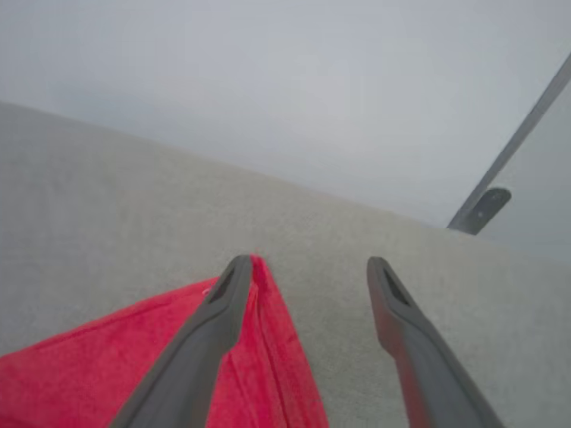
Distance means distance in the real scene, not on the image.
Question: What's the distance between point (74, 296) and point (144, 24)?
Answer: The distance is about 15 inches.

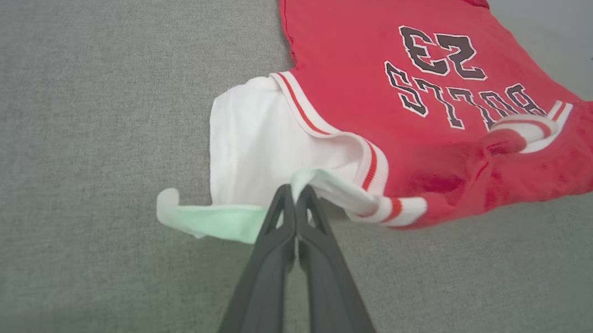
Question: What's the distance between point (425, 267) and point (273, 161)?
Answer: The distance is about 5 inches.

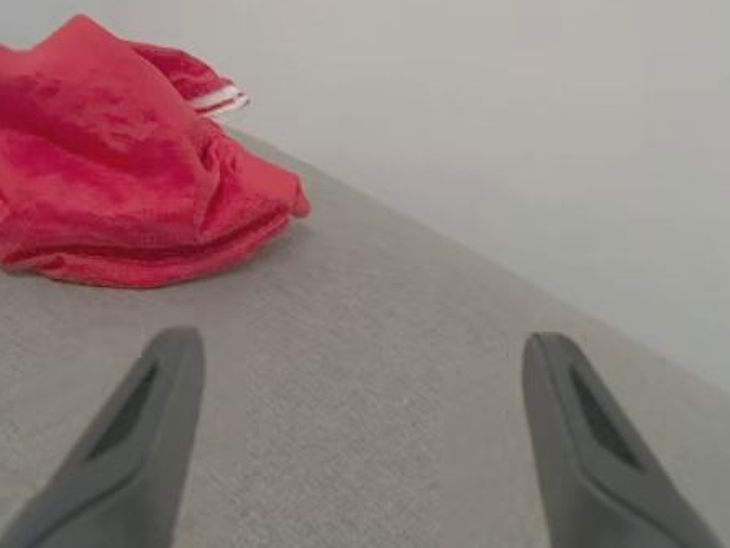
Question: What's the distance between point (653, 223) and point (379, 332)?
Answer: The distance is about 12 inches.

